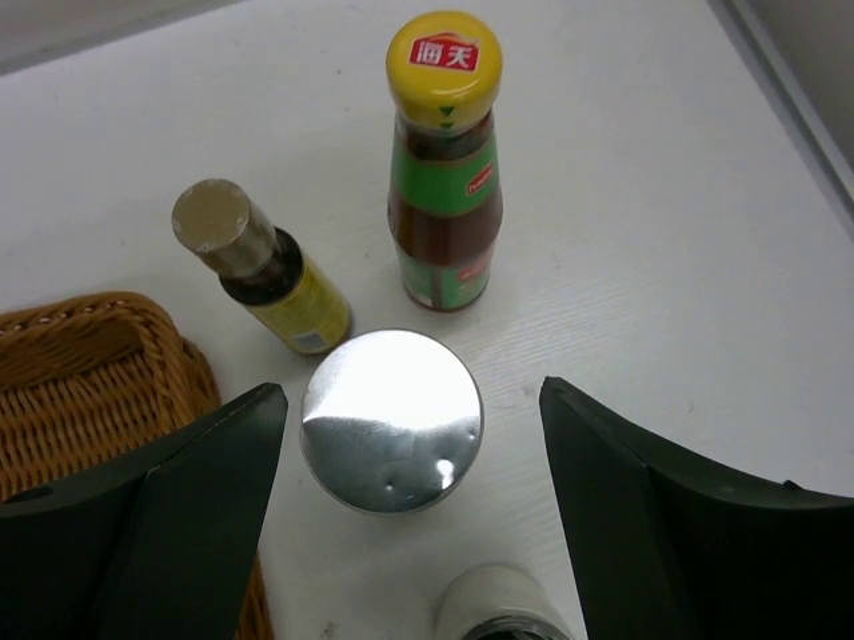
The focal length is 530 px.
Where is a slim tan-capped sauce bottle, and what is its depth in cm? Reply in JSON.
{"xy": [264, 270], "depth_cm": 20.5}
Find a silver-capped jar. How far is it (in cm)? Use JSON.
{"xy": [392, 407], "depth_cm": 16.2}
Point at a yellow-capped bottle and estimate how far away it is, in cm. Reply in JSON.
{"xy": [443, 59], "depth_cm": 14.5}
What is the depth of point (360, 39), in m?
0.377
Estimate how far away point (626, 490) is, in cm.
8.5
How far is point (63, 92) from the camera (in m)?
0.374
